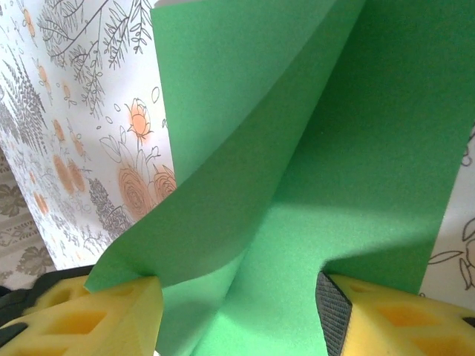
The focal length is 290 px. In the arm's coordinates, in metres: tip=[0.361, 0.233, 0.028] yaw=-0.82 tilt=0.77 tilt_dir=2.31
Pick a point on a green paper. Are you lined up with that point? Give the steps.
Green paper: at (355, 209)
Where the gripper would land if lowered vertically: (273, 263)
Error right in the image ≈ 0.024 m
Error up in the image ≈ 0.032 m
Image right, in the arm's axes = (cos(yaw), sin(yaw)) = (cos(-0.82), sin(-0.82)) = (0.682, -0.731)
Image up, in the arm's axes = (-sin(yaw), cos(yaw)) = (0.731, 0.682)
Move = error right × image right + error up × image up = 0.024 × (0.682, -0.731) + 0.032 × (0.731, 0.682) = (0.040, 0.004) m
New position = tip + move = (0.361, 0.233) + (0.040, 0.004) = (0.401, 0.237) m
Length of the move = √(0.040² + 0.004²) = 0.040 m
Lined up (within 0.02 m)? 0.040 ≥ 0.02, so no
